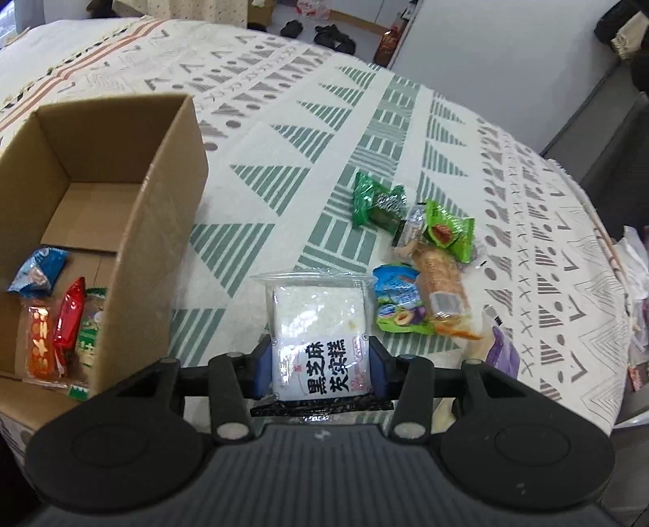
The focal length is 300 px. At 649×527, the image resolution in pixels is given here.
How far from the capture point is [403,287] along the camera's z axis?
0.215 m

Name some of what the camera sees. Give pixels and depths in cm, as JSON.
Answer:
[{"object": "open cardboard box", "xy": [162, 227], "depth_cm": 14.0}, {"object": "biscuit pack", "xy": [439, 279], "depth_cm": 21.0}, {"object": "patterned tablecloth", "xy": [307, 133], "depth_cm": 31.8}, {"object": "blue-green packet", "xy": [400, 302], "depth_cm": 21.0}]

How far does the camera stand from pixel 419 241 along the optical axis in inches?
9.53

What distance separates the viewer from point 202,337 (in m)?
0.187

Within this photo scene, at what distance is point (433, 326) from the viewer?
0.662ft

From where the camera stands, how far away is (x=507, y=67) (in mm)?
956

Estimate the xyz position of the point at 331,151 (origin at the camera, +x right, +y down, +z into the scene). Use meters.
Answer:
(0.011, -0.129, 0.311)

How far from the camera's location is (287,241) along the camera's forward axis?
23.9cm

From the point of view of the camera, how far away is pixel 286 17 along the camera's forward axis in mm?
1638

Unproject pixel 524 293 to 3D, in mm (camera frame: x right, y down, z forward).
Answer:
(228, 27, 283)

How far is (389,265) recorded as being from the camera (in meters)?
0.232

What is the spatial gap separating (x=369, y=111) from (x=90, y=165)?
354 millimetres

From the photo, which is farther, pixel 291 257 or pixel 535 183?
pixel 535 183

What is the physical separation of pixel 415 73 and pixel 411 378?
5.166ft

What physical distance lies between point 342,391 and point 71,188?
28.2 cm

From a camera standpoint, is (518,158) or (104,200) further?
(518,158)

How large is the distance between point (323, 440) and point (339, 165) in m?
0.287

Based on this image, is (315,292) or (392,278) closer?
(315,292)
